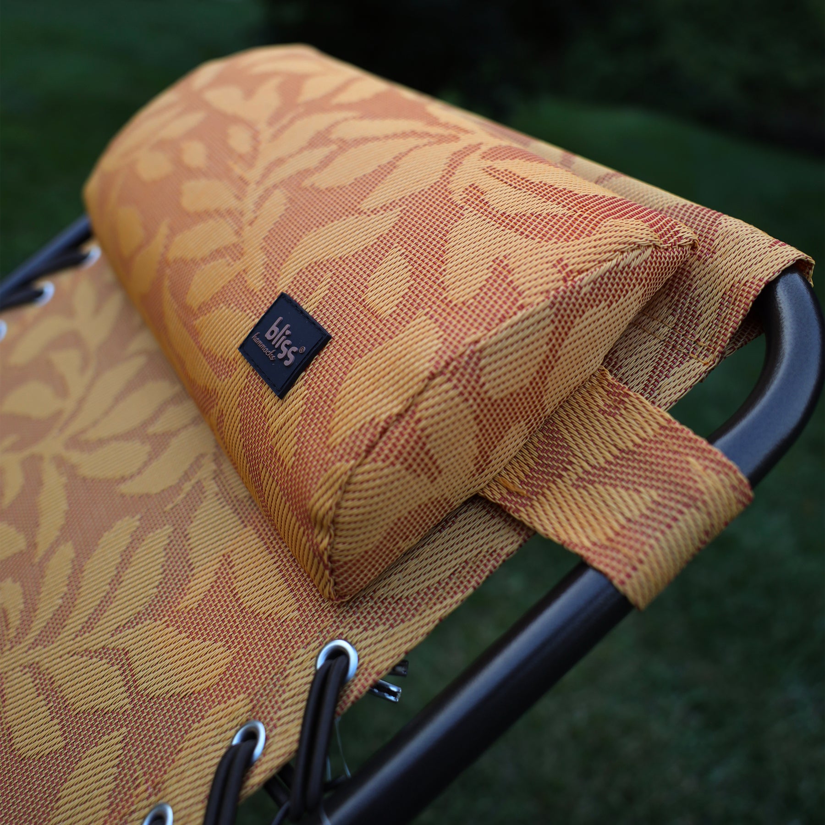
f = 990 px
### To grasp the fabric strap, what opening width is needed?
7.8 cm wide.

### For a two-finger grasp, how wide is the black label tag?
Best guess: 4.0 cm.

